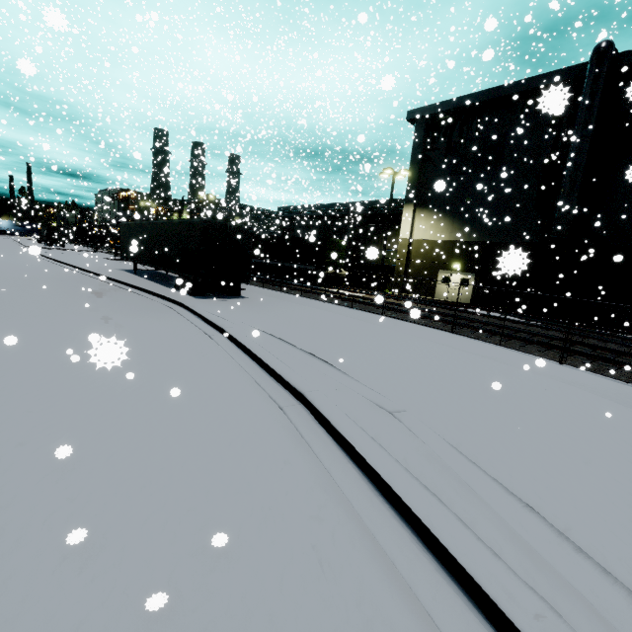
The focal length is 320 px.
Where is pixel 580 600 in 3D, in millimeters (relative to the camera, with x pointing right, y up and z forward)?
(2033, -2192, 2432)

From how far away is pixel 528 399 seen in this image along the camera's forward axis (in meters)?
6.39

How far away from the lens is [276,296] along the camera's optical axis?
66.1 feet

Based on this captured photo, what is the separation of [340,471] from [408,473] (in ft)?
2.70

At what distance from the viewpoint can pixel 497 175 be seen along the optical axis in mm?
23766

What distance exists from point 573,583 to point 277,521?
254 centimetres

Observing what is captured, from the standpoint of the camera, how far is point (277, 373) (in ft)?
21.7

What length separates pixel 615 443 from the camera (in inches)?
193

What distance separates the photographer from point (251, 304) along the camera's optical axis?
1477 centimetres

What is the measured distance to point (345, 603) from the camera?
249 centimetres

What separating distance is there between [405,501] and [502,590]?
989 millimetres

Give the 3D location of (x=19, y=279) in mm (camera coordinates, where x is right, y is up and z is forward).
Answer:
(-16037, 1948, 17078)

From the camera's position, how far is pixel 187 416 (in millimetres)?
5004

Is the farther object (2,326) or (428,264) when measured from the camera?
(428,264)

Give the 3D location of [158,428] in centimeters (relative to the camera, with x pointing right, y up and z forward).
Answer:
(-230, -164, 462)

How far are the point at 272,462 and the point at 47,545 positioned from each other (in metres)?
2.21

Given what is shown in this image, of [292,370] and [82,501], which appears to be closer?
[82,501]

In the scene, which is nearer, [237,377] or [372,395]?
[372,395]

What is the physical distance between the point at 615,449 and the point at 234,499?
553cm

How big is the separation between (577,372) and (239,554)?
1059cm

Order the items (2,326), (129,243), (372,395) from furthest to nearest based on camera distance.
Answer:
(129,243) > (2,326) > (372,395)

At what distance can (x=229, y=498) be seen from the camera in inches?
136

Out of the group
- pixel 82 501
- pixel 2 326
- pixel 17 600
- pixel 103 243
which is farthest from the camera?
pixel 103 243
